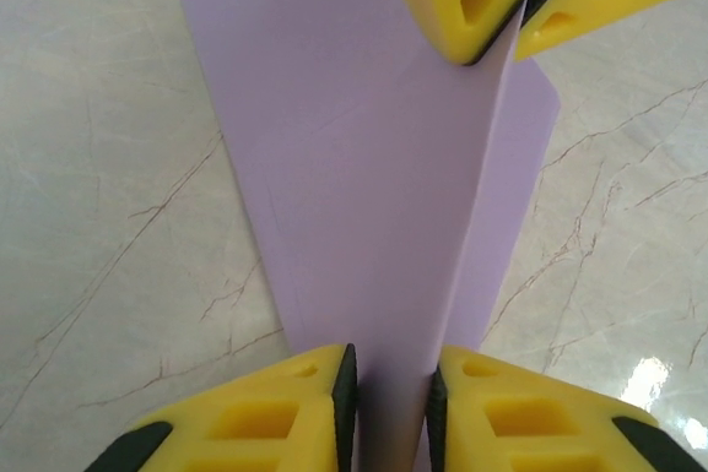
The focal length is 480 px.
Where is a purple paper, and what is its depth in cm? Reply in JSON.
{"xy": [385, 159], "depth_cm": 11.7}
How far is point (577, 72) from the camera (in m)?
0.15
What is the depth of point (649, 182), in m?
0.14
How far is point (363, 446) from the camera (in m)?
0.09
